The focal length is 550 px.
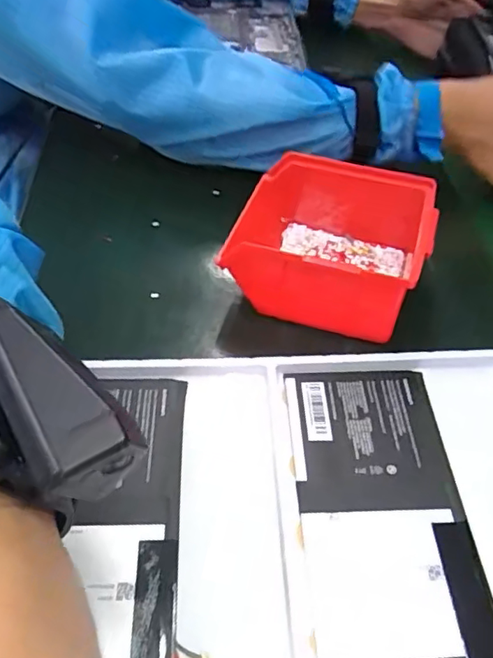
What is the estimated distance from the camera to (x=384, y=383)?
35.5 centimetres

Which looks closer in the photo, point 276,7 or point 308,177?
point 308,177

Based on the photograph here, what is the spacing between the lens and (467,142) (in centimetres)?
48.4

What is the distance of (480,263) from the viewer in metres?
0.583

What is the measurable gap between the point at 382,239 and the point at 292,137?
0.388ft

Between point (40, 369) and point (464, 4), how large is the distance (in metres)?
0.726

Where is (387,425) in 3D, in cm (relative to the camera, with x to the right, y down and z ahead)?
(8.7, 6.0, 33.5)

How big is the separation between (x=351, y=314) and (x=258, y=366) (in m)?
0.074

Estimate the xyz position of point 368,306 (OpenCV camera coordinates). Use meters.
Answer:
(0.081, -0.014, 0.362)

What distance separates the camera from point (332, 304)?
370 mm

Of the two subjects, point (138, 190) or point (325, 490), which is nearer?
point (325, 490)

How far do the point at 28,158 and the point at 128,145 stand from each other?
24.8cm

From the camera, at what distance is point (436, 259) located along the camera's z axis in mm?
586

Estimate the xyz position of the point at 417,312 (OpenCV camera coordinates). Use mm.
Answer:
(194, -18, 619)

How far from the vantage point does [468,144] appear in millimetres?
485

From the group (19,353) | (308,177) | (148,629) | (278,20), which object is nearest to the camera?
(19,353)

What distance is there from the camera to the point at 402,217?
436 millimetres

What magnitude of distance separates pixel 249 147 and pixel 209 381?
0.778ft

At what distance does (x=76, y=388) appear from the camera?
0.590 feet

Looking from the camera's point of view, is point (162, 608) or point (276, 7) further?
point (276, 7)

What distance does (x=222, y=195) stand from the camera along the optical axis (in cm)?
50.7

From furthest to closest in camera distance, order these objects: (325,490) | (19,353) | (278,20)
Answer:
(278,20) → (325,490) → (19,353)

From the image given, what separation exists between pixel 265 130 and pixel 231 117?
0.030m
